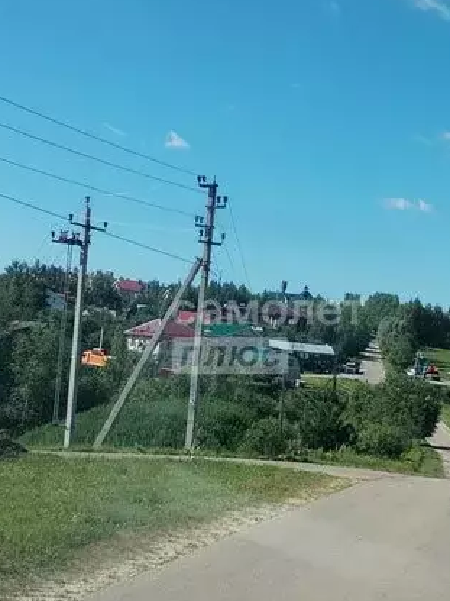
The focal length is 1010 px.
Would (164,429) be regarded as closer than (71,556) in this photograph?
No

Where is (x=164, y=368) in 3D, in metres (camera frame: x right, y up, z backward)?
(-2.74, -3.09, -45.87)

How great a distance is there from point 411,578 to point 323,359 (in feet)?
148

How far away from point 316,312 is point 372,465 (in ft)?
40.2

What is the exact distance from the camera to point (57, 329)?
6593 cm

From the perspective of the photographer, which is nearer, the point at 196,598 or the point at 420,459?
the point at 196,598

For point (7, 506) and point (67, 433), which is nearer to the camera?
point (7, 506)

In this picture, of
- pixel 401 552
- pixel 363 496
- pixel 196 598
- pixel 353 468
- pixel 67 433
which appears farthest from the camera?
pixel 67 433

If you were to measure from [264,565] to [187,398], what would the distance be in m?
30.8

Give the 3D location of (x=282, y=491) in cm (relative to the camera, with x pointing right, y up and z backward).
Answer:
(112, -369, -1940)

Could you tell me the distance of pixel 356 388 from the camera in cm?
6348

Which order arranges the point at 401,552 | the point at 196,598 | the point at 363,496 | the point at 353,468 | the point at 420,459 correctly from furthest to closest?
the point at 420,459
the point at 353,468
the point at 363,496
the point at 401,552
the point at 196,598

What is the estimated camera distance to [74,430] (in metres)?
40.3

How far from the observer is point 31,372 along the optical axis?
2469 inches

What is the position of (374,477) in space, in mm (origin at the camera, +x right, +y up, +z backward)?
(4116, -4881, -27703)

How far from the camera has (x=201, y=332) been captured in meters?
34.5

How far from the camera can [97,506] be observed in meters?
13.7

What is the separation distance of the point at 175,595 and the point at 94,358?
189 feet

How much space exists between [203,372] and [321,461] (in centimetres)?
742

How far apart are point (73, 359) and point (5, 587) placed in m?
29.3

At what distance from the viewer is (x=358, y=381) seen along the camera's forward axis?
6768 centimetres

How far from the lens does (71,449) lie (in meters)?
33.0

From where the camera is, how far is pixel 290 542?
12656 mm
